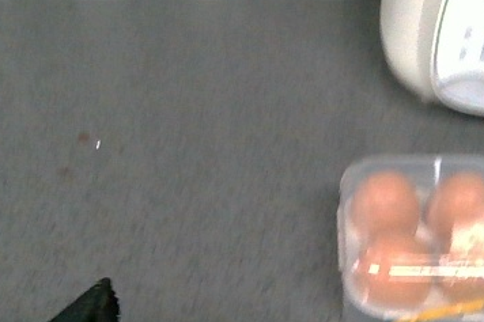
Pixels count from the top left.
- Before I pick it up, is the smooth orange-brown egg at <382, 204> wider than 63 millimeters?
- no
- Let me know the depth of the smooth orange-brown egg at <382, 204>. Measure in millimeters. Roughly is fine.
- approximately 313 millimeters
